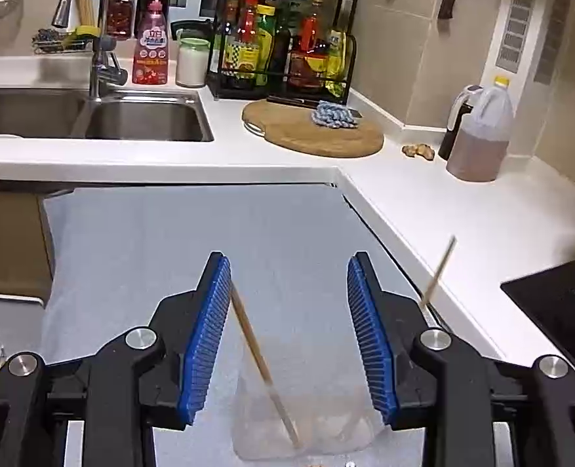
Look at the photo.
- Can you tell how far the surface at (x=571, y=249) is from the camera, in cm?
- That's 65.9 cm.
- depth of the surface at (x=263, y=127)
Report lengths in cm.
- Somewhere near 87.3 cm.
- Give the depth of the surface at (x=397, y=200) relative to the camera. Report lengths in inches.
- Close to 28.4 in.
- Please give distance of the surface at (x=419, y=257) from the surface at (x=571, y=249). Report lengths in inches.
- Best guess: 14.7 in.
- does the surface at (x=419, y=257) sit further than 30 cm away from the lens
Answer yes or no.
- yes
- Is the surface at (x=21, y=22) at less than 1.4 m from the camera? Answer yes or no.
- yes
